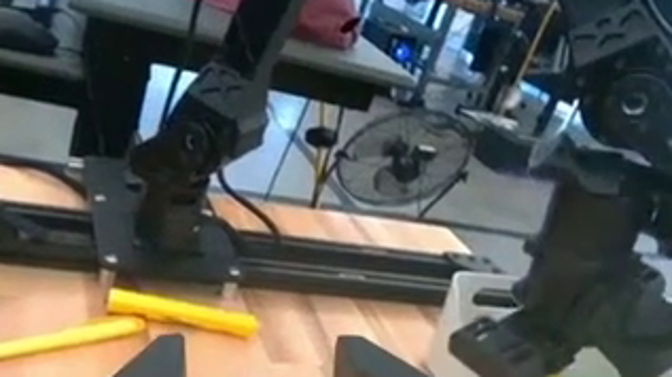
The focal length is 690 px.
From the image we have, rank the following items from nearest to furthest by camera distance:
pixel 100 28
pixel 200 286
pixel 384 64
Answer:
1. pixel 200 286
2. pixel 100 28
3. pixel 384 64

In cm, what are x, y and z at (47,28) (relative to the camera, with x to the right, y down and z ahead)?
(-35.5, -20.0, 81.7)

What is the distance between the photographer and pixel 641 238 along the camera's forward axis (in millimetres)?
510

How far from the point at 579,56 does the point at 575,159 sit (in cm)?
6.3

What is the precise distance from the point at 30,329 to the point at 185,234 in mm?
158

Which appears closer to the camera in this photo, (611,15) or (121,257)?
(611,15)

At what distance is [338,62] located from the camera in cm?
91.8

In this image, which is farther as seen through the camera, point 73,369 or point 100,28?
point 100,28

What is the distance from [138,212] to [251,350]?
0.15 meters

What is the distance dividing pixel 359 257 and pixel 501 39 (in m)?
4.24

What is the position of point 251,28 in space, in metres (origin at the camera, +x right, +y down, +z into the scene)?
(-0.064, -0.117, 0.512)

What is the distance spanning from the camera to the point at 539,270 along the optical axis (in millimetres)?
502

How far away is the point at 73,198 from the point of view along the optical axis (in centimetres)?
62.2

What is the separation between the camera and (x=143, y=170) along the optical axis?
0.54 meters

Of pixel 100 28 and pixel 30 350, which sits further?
pixel 100 28

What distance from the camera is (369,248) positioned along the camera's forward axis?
0.72 meters

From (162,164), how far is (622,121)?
1.032 feet

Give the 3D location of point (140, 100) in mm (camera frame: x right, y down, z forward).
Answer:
(-242, -110, 835)

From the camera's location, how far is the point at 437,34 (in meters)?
4.71

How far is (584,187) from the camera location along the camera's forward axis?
0.46 metres

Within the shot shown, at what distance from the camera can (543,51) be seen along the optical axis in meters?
4.60

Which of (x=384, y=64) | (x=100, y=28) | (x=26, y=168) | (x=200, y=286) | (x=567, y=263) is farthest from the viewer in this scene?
(x=384, y=64)

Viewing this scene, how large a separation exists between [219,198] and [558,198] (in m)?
0.35
